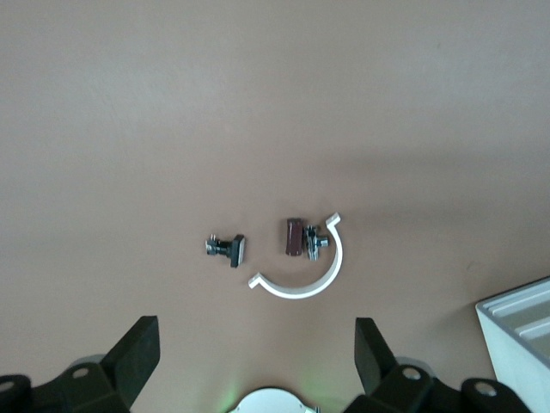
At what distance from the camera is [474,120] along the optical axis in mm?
540

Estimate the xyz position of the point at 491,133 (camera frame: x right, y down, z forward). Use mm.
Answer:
(353, -126, 546)

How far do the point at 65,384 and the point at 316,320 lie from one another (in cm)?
56.8

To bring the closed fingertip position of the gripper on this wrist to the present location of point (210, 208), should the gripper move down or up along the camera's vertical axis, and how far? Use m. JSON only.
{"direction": "up", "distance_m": 0.065}

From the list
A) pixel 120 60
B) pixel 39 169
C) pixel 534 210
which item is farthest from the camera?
pixel 534 210

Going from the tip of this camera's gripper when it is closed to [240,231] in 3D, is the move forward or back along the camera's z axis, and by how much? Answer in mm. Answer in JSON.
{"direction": "forward", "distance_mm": 415}

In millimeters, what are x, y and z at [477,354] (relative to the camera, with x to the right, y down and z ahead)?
(398, 287, 659)

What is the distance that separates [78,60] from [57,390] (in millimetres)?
545

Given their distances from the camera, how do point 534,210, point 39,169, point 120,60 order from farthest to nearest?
point 534,210
point 39,169
point 120,60

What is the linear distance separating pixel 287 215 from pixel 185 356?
0.344 meters

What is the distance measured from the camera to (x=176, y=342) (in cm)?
63.4

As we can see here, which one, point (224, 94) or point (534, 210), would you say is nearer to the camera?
point (224, 94)

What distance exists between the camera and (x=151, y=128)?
531 millimetres

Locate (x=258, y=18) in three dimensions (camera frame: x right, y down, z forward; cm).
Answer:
(-2.9, -28.6, 49.3)

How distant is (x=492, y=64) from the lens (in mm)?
518

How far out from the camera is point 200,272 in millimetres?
597

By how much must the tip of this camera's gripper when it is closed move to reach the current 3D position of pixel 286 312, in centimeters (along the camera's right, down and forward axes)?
(2.7, 12.9, 45.9)

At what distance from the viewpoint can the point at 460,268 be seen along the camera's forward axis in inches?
23.98

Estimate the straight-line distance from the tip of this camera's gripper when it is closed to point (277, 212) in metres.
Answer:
0.412

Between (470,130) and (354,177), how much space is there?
0.670 feet

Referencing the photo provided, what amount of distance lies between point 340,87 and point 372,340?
467 millimetres

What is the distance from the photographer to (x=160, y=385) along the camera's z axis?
659 mm

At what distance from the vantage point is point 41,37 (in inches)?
19.39

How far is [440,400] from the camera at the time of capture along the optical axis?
99 mm

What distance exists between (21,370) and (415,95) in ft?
2.873

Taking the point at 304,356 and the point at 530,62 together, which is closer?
the point at 530,62

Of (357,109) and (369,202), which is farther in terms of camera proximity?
(369,202)
